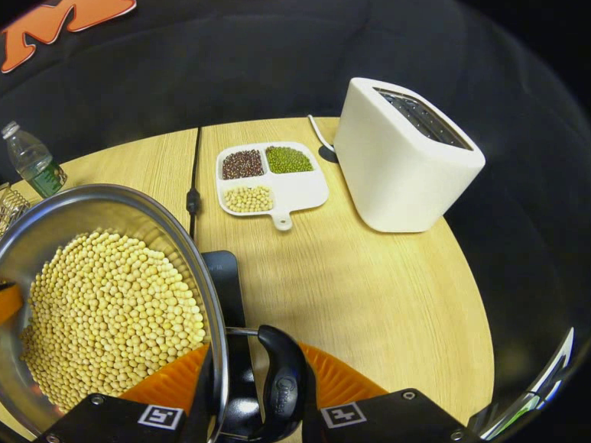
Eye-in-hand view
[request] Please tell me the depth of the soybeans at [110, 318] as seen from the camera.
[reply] Roughly 5.4 inches
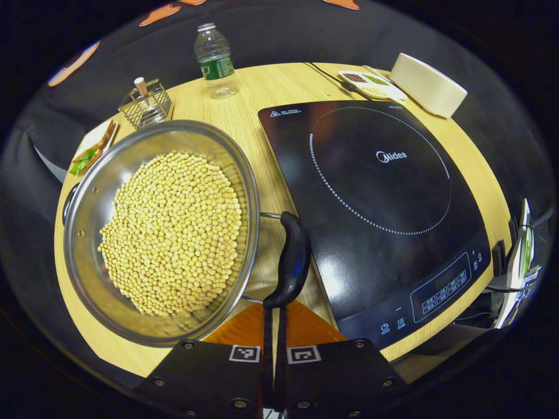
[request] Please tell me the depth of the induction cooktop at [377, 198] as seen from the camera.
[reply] Roughly 6.1 inches
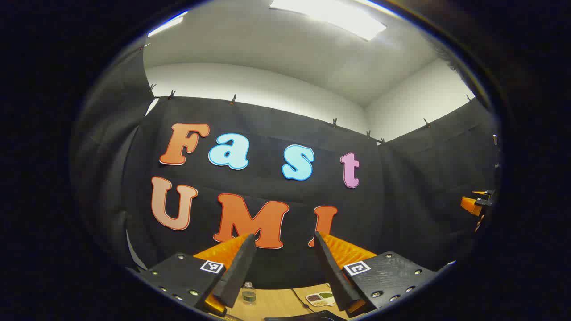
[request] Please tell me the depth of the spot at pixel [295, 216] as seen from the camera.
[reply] Roughly 24.8 inches
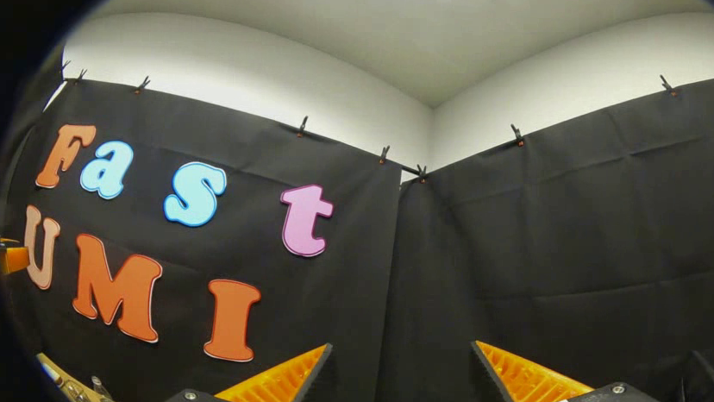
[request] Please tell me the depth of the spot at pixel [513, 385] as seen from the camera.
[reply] Roughly 3.2 inches
